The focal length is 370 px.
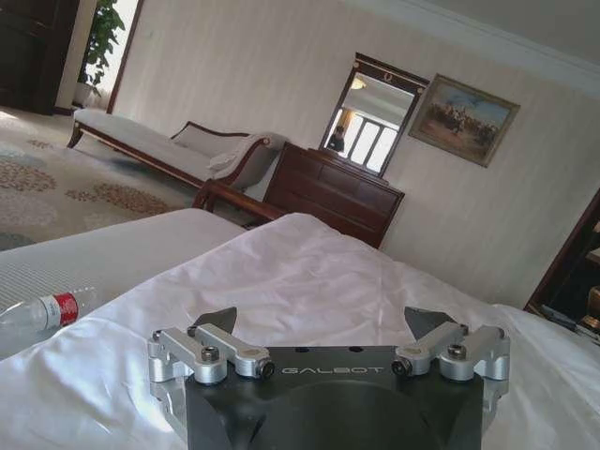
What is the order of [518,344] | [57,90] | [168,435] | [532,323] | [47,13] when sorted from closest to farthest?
[168,435]
[518,344]
[532,323]
[47,13]
[57,90]

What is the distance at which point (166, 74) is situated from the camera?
385.9cm

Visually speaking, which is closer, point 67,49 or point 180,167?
point 180,167

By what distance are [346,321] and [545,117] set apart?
3389mm

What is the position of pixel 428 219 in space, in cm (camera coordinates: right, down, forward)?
(124.4, -10.1, 360.3)

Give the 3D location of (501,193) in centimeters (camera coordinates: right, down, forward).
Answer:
(187.2, -34.3, 344.7)

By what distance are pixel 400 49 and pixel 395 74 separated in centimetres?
24.7

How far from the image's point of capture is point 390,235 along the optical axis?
3.69 m

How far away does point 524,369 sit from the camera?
1.07 m

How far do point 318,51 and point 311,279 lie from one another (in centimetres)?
311.2

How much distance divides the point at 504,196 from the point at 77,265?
139.13 inches

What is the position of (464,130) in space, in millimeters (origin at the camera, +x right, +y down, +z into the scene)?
(1517, -924, 3421)

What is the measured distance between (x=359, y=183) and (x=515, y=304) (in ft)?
6.41

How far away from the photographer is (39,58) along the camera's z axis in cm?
389.8

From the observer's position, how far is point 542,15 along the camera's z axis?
2.74 metres

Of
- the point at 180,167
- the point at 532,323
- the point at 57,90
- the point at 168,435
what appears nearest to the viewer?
the point at 168,435

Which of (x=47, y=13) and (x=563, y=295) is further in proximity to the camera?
(x=47, y=13)

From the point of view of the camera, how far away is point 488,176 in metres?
3.44

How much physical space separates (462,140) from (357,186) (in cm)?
111.7

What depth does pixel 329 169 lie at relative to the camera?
329.3 centimetres

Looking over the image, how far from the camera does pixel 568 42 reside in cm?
293.9

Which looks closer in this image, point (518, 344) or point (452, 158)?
point (518, 344)

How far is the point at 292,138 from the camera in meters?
3.72
